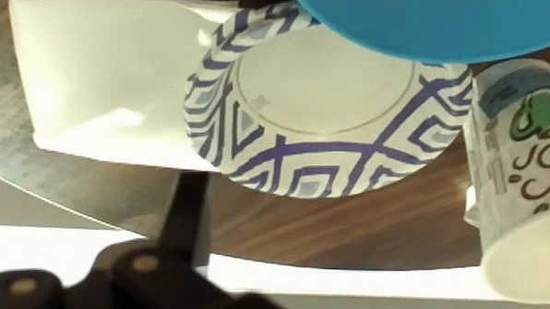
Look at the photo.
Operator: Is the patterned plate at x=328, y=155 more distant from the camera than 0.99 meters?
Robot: No.
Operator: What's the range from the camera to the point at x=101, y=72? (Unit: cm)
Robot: Depth: 37 centimeters.
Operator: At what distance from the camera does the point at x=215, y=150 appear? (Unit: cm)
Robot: 37 centimeters or so.
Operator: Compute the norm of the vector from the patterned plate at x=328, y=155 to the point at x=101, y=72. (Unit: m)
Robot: Straight line: 0.14 meters.
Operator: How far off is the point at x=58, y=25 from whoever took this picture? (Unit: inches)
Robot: That's 14 inches.
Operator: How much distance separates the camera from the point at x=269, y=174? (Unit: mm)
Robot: Somewhere near 398 millimeters.
